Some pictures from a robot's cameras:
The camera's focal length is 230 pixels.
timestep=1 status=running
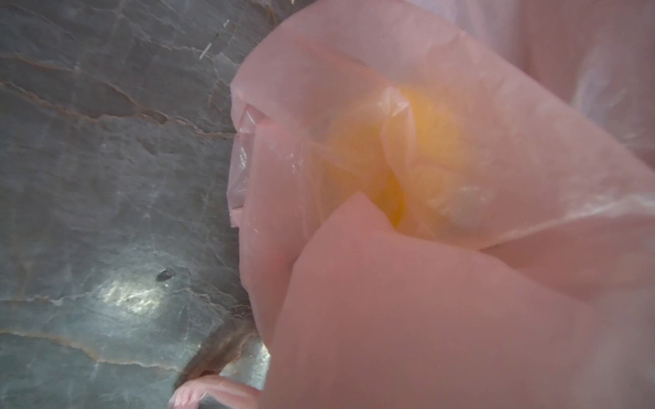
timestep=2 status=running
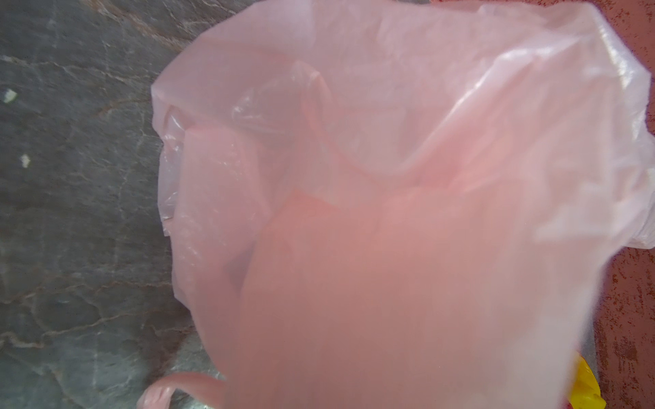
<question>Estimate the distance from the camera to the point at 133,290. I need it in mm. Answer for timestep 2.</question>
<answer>119 millimeters.</answer>
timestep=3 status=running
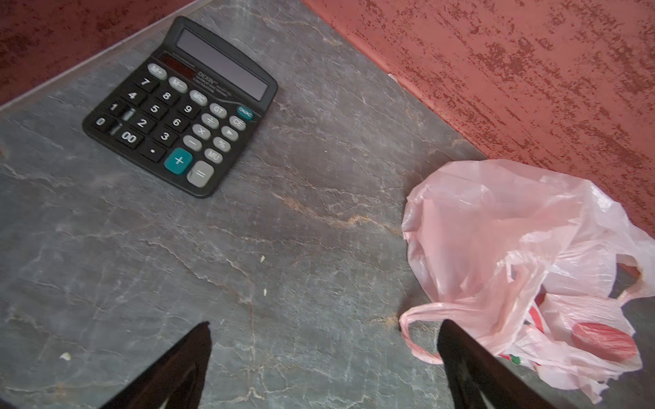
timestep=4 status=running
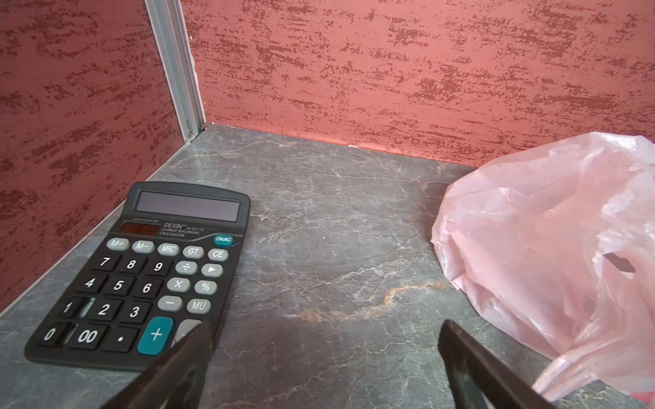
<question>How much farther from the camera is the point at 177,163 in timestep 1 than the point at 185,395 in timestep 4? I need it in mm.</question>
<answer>37 millimeters.</answer>
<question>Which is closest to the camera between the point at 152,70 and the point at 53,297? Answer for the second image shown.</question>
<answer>The point at 53,297.</answer>
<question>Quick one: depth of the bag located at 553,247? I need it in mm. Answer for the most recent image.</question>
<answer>185 millimeters.</answer>
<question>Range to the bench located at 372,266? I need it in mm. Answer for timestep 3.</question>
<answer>271 millimeters.</answer>
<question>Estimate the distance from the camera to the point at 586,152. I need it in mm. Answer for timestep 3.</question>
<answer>386 millimeters.</answer>
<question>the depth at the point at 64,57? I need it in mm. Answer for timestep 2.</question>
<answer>118 millimeters.</answer>
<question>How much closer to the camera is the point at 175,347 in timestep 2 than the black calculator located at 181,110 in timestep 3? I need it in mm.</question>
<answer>98 millimeters.</answer>
